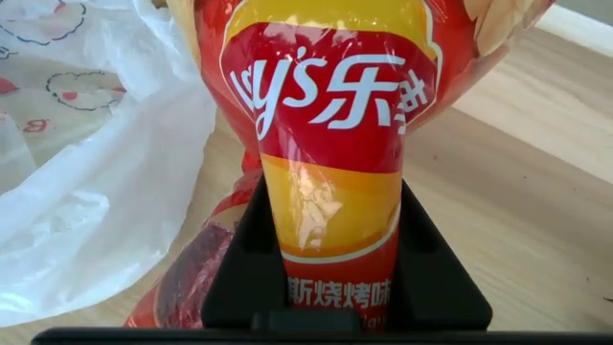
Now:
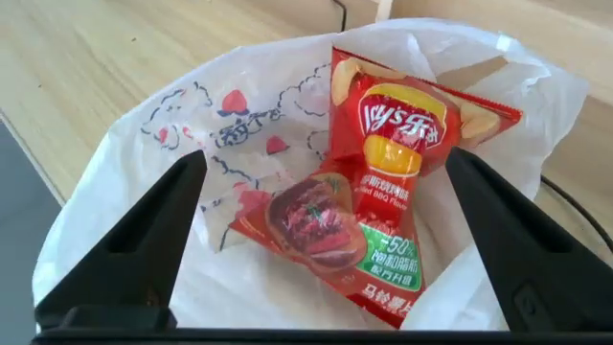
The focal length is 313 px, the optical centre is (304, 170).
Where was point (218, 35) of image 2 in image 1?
out of view
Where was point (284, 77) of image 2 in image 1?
out of view
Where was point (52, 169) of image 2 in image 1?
out of view
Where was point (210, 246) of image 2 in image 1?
out of view
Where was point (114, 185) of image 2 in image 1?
out of view
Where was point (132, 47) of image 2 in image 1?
out of view
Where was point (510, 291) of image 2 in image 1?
on the gripper
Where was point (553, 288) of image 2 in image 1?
on the gripper
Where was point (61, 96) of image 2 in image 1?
out of view
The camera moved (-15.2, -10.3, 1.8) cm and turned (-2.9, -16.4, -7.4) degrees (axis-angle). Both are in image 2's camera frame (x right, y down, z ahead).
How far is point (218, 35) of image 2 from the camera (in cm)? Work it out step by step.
In image 1: out of view, so can't triangulate
Estimated depth ≈ 45.6 cm
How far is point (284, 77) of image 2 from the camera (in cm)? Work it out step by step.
In image 1: out of view, so can't triangulate
Estimated depth ≈ 28.3 cm
